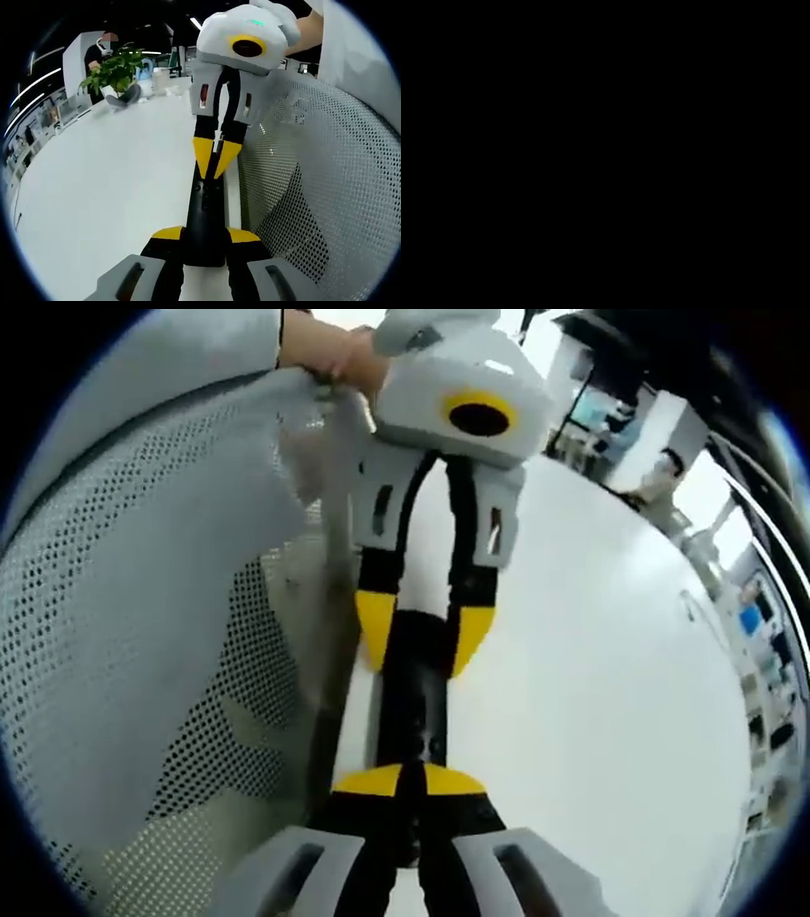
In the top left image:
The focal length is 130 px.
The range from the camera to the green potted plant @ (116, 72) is thirty-nine centimetres.
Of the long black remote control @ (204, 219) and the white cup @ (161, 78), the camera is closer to the long black remote control.
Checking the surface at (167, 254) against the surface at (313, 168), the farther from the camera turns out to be the surface at (313, 168).
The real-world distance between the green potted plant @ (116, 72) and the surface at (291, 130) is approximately sixty-seven centimetres.
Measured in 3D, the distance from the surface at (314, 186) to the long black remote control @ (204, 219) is twelve centimetres.
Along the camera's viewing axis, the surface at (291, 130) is sixteen centimetres out.
